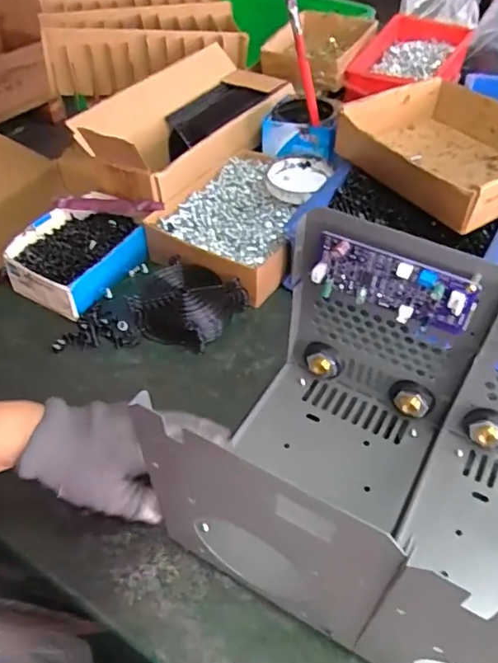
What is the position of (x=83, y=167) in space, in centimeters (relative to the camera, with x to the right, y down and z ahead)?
(-32.5, -32.0, 104.5)

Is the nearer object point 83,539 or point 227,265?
point 83,539

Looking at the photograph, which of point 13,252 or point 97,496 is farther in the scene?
point 13,252

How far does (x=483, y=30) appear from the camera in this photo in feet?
2.967

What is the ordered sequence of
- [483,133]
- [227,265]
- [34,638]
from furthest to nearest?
1. [483,133]
2. [227,265]
3. [34,638]

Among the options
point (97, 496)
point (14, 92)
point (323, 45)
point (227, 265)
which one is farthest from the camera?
point (14, 92)

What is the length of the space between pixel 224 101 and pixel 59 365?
1.529 feet

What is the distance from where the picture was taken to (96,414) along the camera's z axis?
38.7 centimetres

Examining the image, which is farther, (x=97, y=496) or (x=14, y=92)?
(x=14, y=92)

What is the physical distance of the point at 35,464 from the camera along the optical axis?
357mm

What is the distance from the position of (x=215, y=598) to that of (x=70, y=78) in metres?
0.782

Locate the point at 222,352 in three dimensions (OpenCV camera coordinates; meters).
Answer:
(-0.028, 0.022, 0.550)

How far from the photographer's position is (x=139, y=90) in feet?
2.352

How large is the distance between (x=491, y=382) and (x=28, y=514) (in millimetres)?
389

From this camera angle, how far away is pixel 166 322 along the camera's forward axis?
1.814 ft

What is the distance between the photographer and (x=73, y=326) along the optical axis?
570mm

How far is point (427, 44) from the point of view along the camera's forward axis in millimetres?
860

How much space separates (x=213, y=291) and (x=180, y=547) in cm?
26.7

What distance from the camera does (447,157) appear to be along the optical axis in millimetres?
659

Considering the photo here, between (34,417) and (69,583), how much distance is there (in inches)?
5.09

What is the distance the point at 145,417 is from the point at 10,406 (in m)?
0.161

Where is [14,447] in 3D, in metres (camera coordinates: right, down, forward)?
(-0.161, 0.079, 0.358)

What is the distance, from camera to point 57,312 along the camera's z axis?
1.908ft
